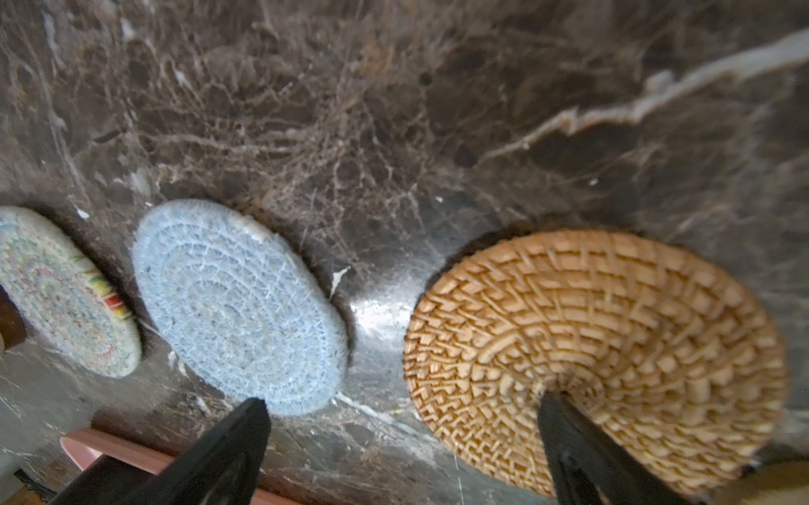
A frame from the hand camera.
Q: Hooking the blue-grey coaster at (x=242, y=312) and towing it rightward across the picture would take it which way, toward the centre or away from the centre?
A: toward the centre
Q: To get the blue-grey coaster at (x=242, y=312) more centred, should the arm rotate the camera a bit left?
A: yes
